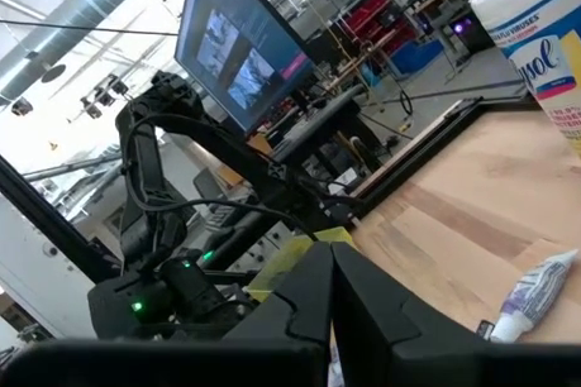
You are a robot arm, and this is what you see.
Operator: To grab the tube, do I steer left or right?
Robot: The tube? right.
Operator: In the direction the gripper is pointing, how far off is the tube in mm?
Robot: Around 171 mm forward.
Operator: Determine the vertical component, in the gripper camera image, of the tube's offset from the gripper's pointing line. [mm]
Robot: 136 mm down relative to the gripper axis.
